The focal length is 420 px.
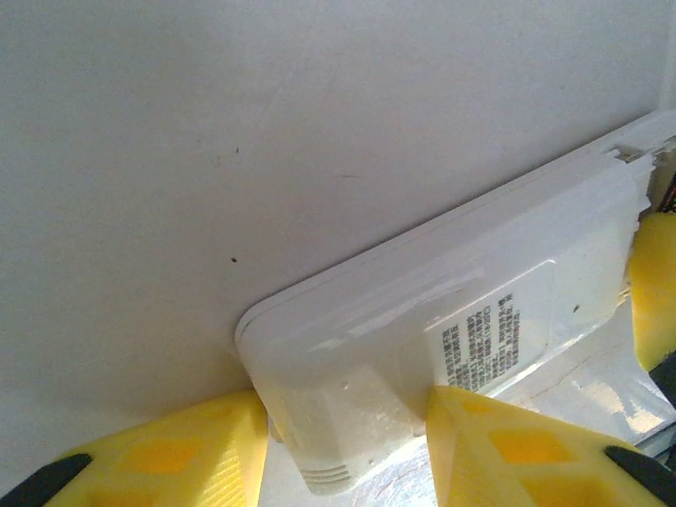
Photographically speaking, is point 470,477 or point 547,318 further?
point 547,318

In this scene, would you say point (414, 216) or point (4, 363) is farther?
point (414, 216)

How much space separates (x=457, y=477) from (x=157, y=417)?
58 mm

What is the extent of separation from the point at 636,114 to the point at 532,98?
0.138 feet

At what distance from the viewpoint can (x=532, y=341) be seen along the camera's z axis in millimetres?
101

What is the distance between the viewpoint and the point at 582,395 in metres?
0.173

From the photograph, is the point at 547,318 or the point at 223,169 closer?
the point at 223,169

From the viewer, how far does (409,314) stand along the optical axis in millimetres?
80

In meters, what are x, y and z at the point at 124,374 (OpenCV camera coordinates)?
(-0.039, 0.022, 0.075)

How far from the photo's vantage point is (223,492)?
6.4 cm

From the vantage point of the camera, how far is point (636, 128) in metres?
0.108

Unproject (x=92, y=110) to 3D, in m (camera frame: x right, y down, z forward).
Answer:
(-0.034, -0.020, 0.057)

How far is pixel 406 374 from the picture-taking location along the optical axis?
0.084 m

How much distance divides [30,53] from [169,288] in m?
0.039

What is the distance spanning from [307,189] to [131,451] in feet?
0.171

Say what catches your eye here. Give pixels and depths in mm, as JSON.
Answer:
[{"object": "printed label", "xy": [481, 343], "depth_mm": 91}, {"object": "white remote", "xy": [454, 317], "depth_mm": 84}]

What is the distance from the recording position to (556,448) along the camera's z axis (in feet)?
0.219

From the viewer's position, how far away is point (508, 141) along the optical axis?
0.094 meters
